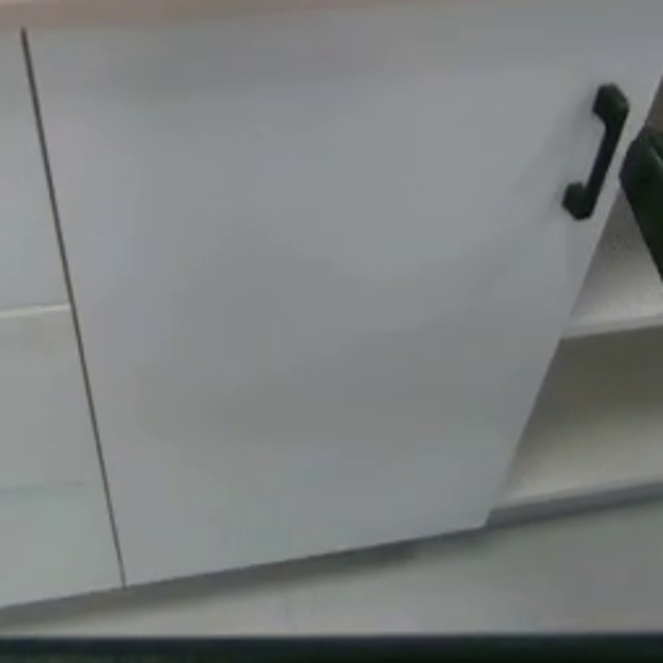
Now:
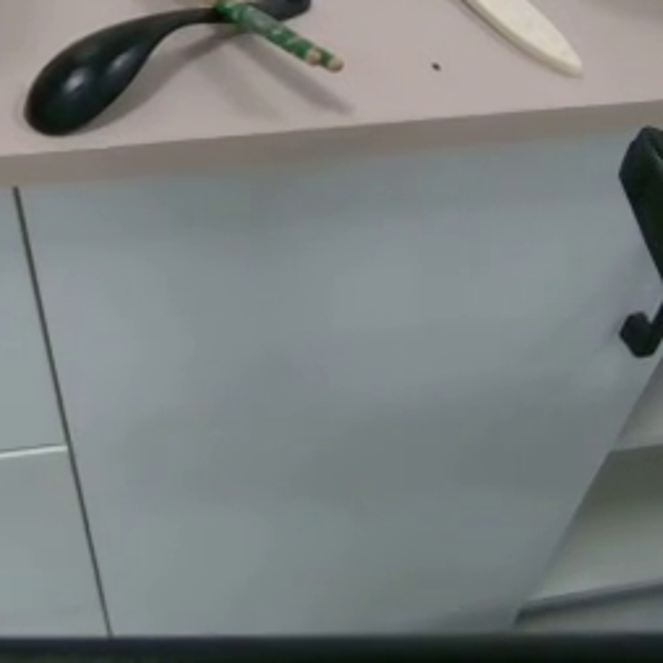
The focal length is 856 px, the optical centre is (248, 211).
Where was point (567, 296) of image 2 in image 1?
[511, 160]
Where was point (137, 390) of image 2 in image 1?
[131, 244]
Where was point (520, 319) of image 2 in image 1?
[471, 183]
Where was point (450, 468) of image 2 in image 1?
[418, 342]
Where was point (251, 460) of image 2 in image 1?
[236, 325]
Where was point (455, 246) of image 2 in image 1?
[407, 105]
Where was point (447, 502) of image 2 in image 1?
[418, 380]
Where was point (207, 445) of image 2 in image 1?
[195, 306]
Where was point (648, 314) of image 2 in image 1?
[583, 180]
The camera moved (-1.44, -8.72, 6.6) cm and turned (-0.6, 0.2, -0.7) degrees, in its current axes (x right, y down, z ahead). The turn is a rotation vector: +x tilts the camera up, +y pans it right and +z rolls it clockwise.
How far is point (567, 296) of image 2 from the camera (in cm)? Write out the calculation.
Match in image 1: (511, 160)
Lens distortion: small
Corrected for the turn = (511, 160) rotated by (0.6, -0.2, 0.7) degrees = (509, 154)
Disparity in y = 154 - 296 = -142 px
Pixels from centre = 154 - 211 = -57 px
Depth = (focal length * move down - pixels from centre * move ahead) / disparity = (856 * (-8.72) - (-57) * 6.6) / (-142) = (-7464.32 - (-376.2)) / (-142) = -7088.12 / (-142) = 49.9 cm
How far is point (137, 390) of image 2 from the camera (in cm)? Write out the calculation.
Match in image 1: (131, 244)
Lens distortion: small
Corrected for the turn = (131, 244) rotated by (0.6, -0.2, 0.7) degrees = (128, 234)
Disparity in y = 234 - 390 = -156 px
Pixels from centre = 234 - 211 = 23 px
Depth = (focal length * move down - pixels from centre * move ahead) / disparity = (856 * (-8.72) - 23 * 6.6) / (-156) = (-7464.32 - 151.8) / (-156) = -7616.12 / (-156) = 48.8 cm
